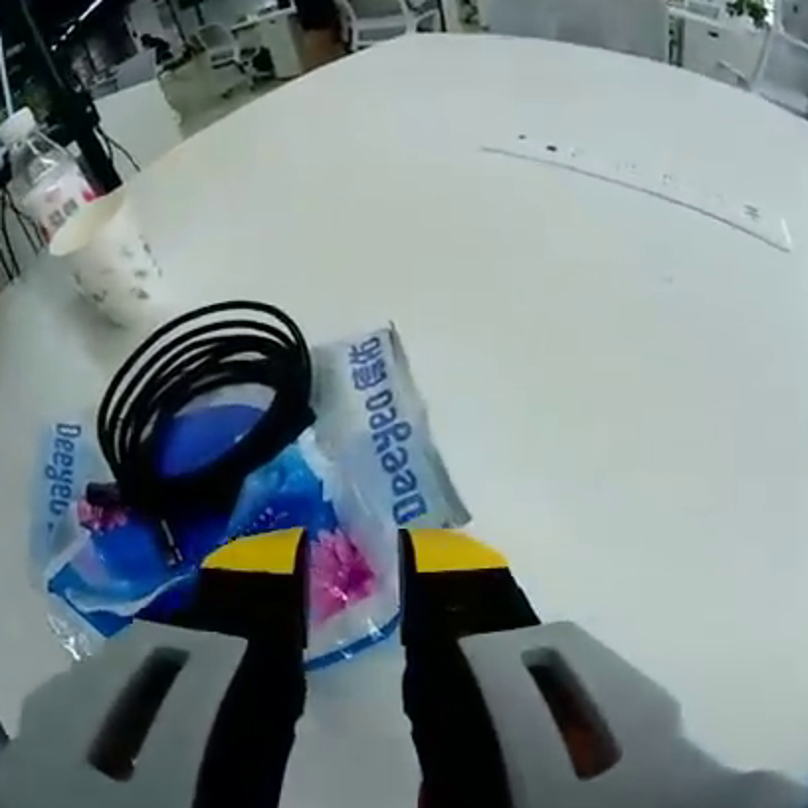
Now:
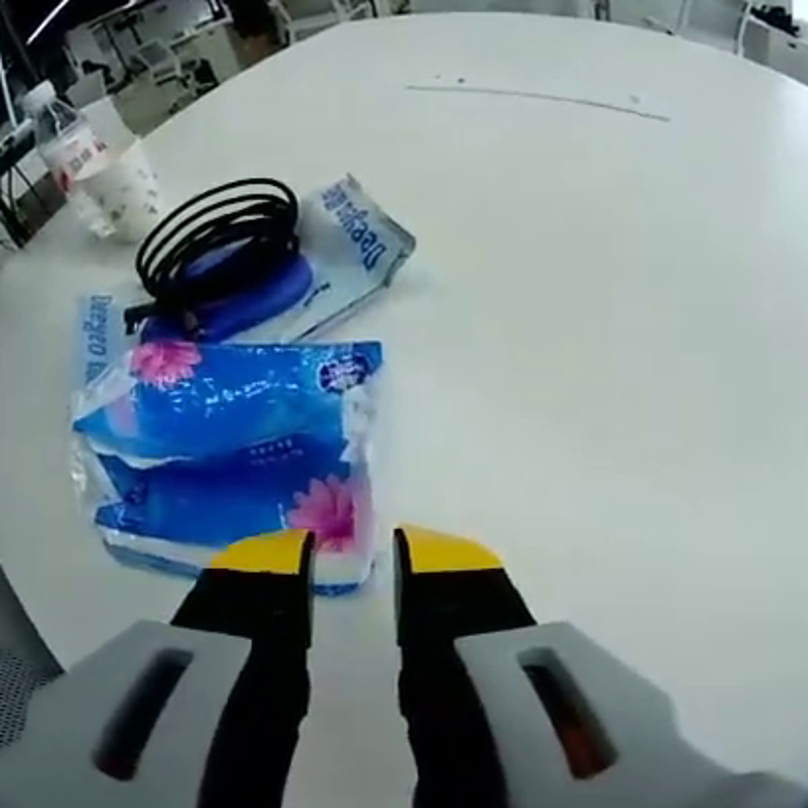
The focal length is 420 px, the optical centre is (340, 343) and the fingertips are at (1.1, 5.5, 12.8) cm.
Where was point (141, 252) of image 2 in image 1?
[107, 399]
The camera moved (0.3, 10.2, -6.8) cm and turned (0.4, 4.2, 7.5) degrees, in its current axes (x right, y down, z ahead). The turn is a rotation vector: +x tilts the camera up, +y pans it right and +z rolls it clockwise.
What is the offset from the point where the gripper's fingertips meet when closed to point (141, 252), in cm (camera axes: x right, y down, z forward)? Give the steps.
In image 1: (107, 399)
Lens distortion: too large to triangulate
Depth ≈ 23.7 cm
Right of the camera ≈ -12.4 cm
Down from the camera ≈ -5.7 cm
Offset = (right, down, depth) − fingertips = (-12.4, -5.7, 23.7) − (1.1, 5.5, 12.8) = (-13.5, -11.2, 10.9) cm
Would the fingertips close on that exact spot? no
